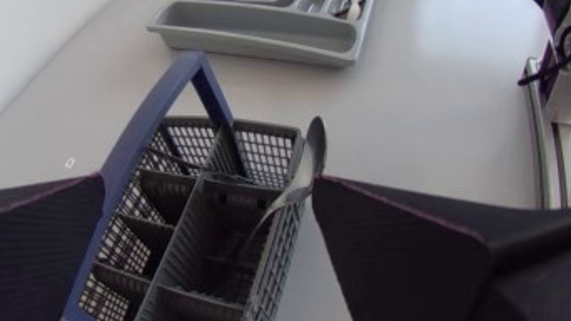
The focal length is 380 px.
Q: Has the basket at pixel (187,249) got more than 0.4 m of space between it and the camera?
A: No
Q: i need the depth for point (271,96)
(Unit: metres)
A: 0.527 m
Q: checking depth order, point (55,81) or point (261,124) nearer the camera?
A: Point (261,124)
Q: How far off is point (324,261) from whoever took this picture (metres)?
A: 0.379 m
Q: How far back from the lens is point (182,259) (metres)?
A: 0.297 m
